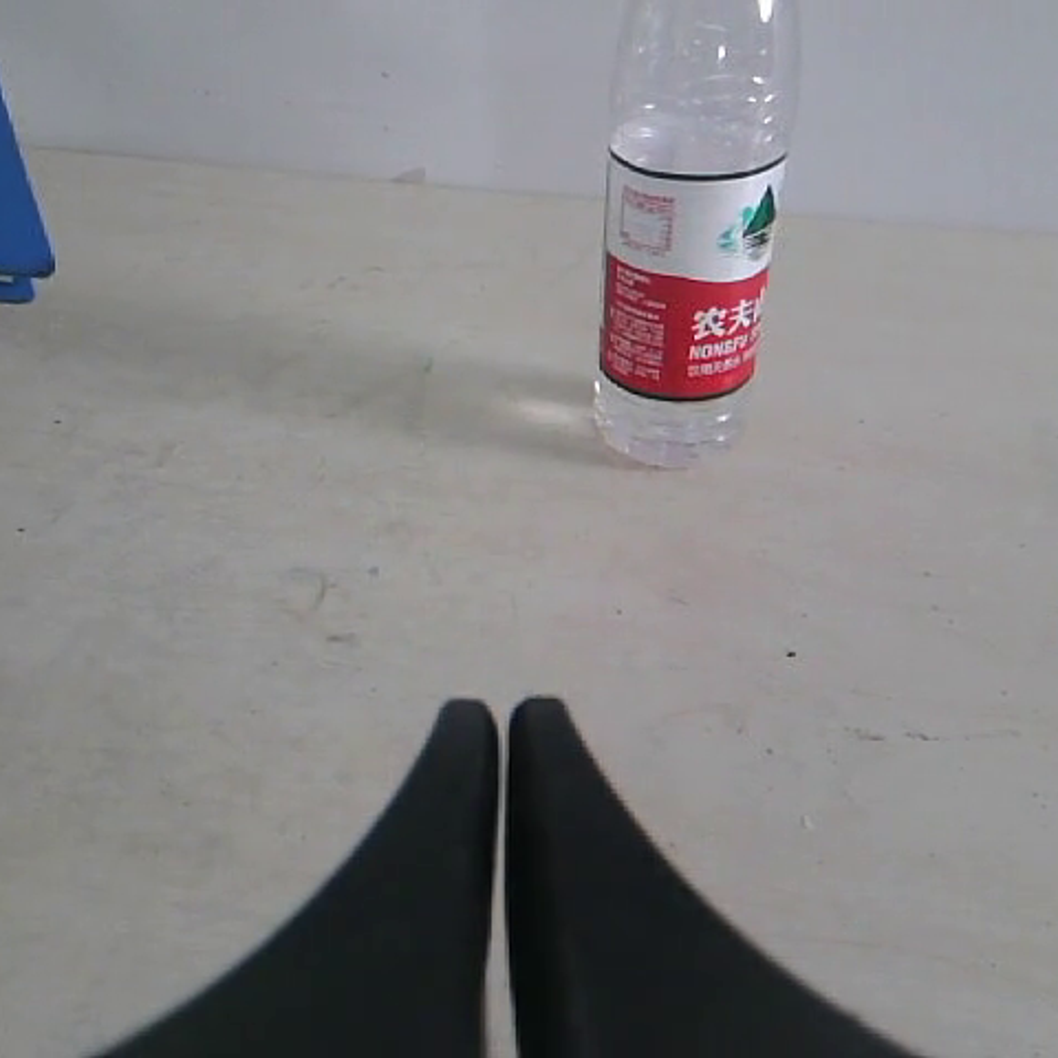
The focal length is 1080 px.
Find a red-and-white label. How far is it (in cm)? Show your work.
Position in the image: (686, 236)
Endpoints: (605, 276), (766, 283)
Span in the image = √((766 − 605)² + (283 − 276)²) = 161 px
True span ≈ 6.0 cm
Distance from the camera = focal length × true span ÷ span in the image = 1080 × 6.0 ÷ 161 = 40.2 cm
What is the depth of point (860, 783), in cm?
31.7
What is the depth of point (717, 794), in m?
0.314
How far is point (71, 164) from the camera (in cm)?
71.1
